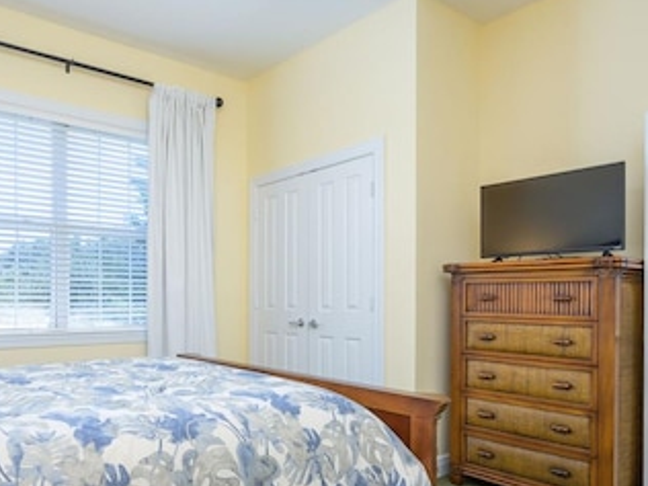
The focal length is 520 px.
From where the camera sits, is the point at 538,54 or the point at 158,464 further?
the point at 538,54

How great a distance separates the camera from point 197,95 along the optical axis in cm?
397

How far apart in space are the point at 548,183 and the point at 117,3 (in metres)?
2.70

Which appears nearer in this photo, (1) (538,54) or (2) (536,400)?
(2) (536,400)

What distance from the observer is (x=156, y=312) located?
354 centimetres

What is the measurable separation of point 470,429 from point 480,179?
1620mm

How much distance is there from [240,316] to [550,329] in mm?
2287

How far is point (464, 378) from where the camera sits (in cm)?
313

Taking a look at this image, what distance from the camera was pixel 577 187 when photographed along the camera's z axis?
119 inches

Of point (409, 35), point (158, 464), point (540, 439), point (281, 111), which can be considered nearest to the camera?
point (158, 464)

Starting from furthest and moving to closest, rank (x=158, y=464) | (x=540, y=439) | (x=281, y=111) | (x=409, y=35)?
(x=281, y=111)
(x=409, y=35)
(x=540, y=439)
(x=158, y=464)

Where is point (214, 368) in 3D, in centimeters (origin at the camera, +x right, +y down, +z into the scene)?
(-48, 54, 216)

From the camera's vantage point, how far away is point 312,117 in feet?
12.8

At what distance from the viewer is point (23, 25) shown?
3178 millimetres

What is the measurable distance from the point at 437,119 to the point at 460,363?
57.9 inches

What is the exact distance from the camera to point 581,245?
2944mm

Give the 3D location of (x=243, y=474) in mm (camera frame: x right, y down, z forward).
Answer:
(-205, 575, 1225)

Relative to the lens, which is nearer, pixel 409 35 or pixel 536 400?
pixel 536 400

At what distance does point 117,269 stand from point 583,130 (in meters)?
3.02

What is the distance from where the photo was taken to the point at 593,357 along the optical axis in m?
2.66

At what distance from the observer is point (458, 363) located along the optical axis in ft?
10.4

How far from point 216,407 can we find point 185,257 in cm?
251

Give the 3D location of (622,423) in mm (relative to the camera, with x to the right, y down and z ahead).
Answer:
(1387, 879, 2687)
